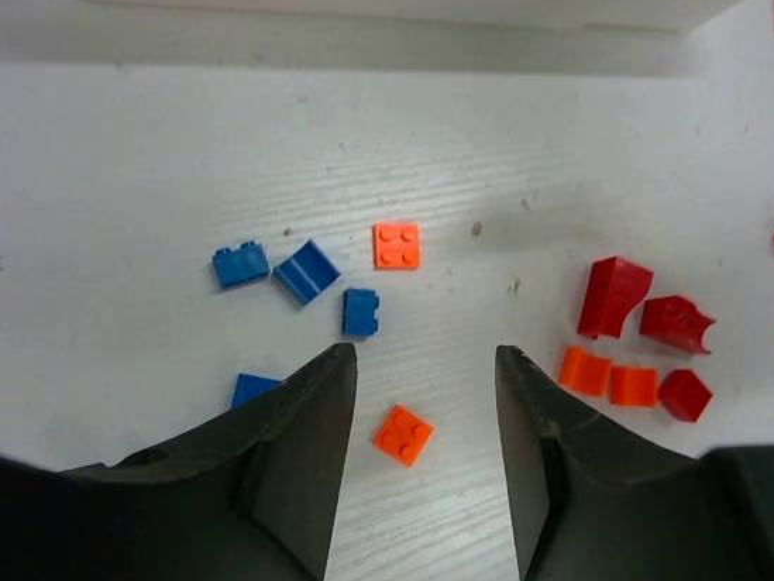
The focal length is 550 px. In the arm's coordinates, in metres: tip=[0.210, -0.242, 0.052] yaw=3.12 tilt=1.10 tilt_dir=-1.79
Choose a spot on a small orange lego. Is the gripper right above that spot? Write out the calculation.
Small orange lego: pixel (402, 436)
Where the gripper would land: (388, 366)
Error right in the image ≈ 0.006 m
Error up in the image ≈ -0.024 m
Image right, in the arm's axes = (cos(yaw), sin(yaw)) = (cos(3.12), sin(3.12)) = (-1.000, 0.022)
Image up, in the arm's axes = (-sin(yaw), cos(yaw)) = (-0.022, -1.000)
Move = error right × image right + error up × image up = 0.006 × (-1.000, 0.022) + (-0.024) × (-0.022, -1.000) = (-0.005, 0.024) m
Target = tip + move = (0.210, -0.242) + (-0.005, 0.024) = (0.205, -0.218) m
Distance to move = √((-0.005)² + 0.024²) = 0.025 m
Lined up (within 0.02 m)? 0.025 ≥ 0.02, so no
